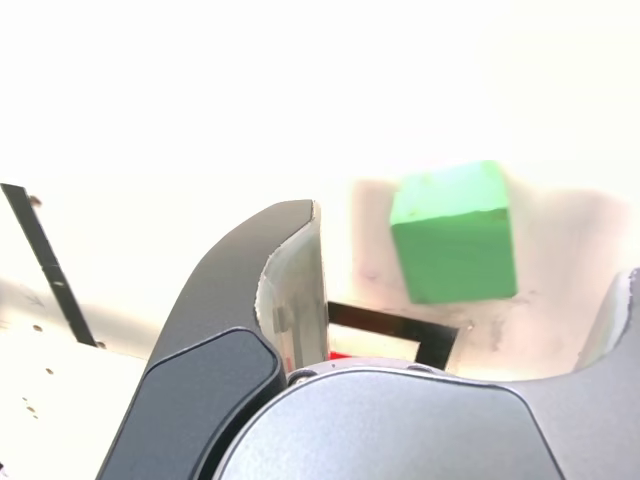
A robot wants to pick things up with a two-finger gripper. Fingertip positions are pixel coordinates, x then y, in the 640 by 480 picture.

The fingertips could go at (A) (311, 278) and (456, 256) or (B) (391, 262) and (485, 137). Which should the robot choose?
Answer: B

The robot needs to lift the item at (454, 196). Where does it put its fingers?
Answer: [[381, 229], [534, 209]]

